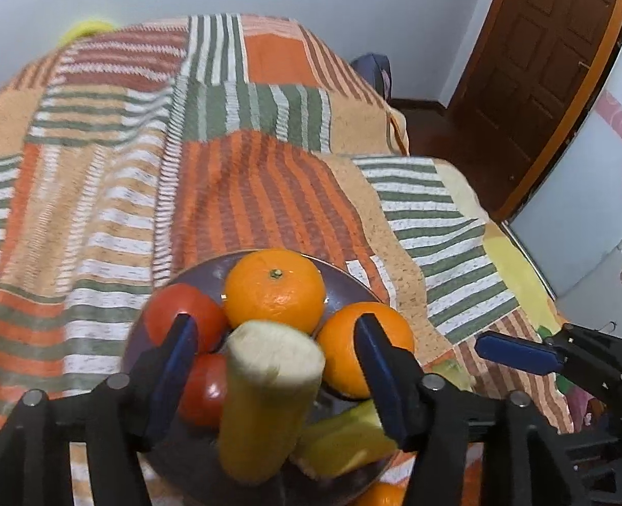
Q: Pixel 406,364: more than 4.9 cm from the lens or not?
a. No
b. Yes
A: b
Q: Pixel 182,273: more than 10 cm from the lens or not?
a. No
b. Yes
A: b
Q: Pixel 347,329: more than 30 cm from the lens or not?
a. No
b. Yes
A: a
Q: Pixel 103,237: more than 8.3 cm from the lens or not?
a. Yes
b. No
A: a
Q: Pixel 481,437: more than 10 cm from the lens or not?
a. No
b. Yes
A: a
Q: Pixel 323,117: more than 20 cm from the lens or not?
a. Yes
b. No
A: a
